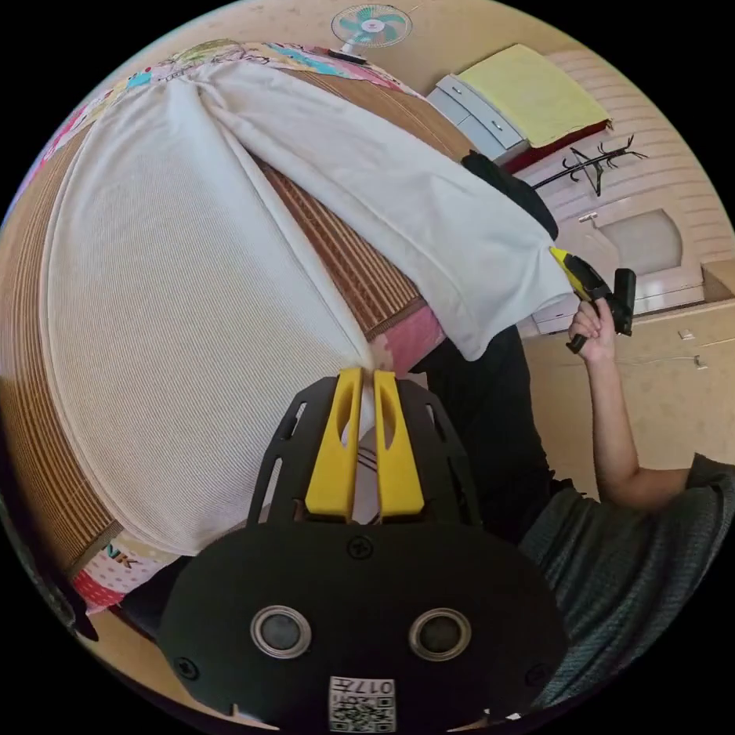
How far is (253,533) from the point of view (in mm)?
45

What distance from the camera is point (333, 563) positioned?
1.59 inches

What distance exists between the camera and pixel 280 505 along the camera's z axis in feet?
0.195

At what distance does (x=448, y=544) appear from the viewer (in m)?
0.044

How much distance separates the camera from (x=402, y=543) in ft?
0.148

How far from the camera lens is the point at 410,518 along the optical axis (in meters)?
0.059

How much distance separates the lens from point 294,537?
46 mm

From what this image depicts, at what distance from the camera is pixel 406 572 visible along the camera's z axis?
3.9cm

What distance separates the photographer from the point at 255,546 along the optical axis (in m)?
0.042
